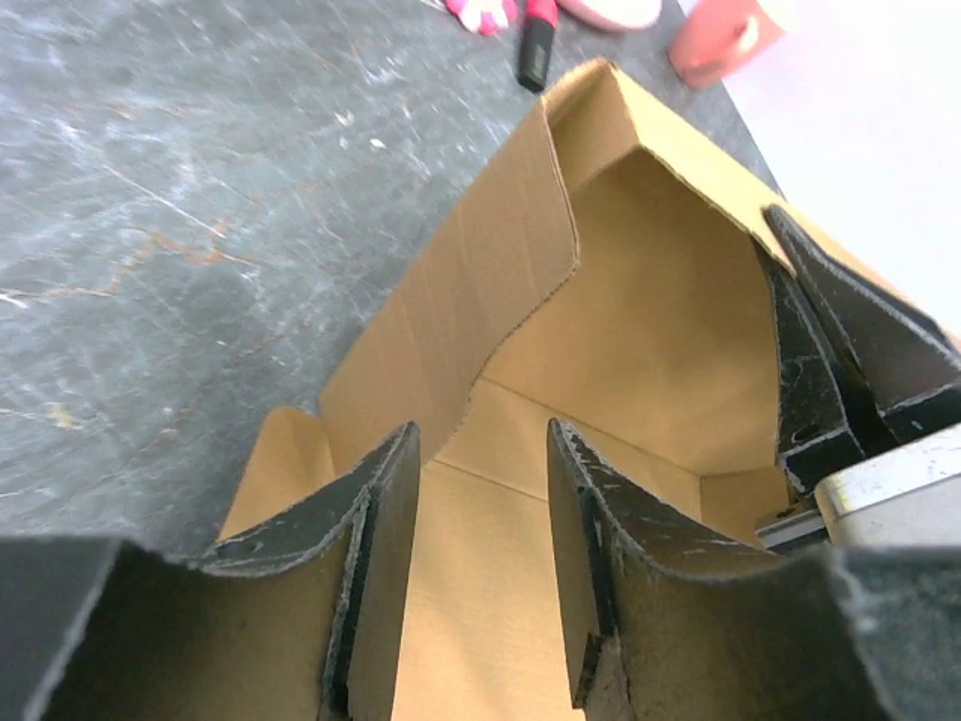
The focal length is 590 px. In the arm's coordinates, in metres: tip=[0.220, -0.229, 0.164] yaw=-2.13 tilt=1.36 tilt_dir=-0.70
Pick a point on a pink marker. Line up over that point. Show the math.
Pink marker: at (538, 60)
Going straight down, the gripper lands at: (308, 525)
Gap right in the image ~ 0.131 m
Gap up in the image ~ 0.371 m
Image right, in the arm's axes = (cos(yaw), sin(yaw)) = (cos(-2.13), sin(-2.13)) = (-0.531, -0.848)
Image up, in the arm's axes = (-sin(yaw), cos(yaw)) = (0.848, -0.531)
Move = gap right * image right + gap up * image up = 0.131 * (-0.531, -0.848) + 0.371 * (0.848, -0.531) = (0.245, -0.308) m
Target = tip + move = (0.220, -0.229) + (0.245, -0.308) = (0.465, -0.537) m
Length of the move = sqrt(0.245**2 + (-0.308)**2) = 0.394 m
Lined up before the move (within 0.02 m)? 0.394 >= 0.02, so no
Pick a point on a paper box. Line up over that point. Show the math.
Paper box: at (589, 289)
Going straight down, the gripper lands at: (308, 525)
Gap right in the image ~ 0.100 m
Gap up in the image ~ 0.110 m
Image right, in the arm's axes = (cos(yaw), sin(yaw)) = (cos(-2.13), sin(-2.13)) = (-0.531, -0.848)
Image up, in the arm's axes = (-sin(yaw), cos(yaw)) = (0.848, -0.531)
Move = gap right * image right + gap up * image up = 0.100 * (-0.531, -0.848) + 0.110 * (0.848, -0.531) = (0.040, -0.143) m
Target = tip + move = (0.220, -0.229) + (0.040, -0.143) = (0.260, -0.372) m
Length of the move = sqrt(0.040**2 + (-0.143)**2) = 0.148 m
Lined up before the move (within 0.02 m)? 0.148 >= 0.02, so no
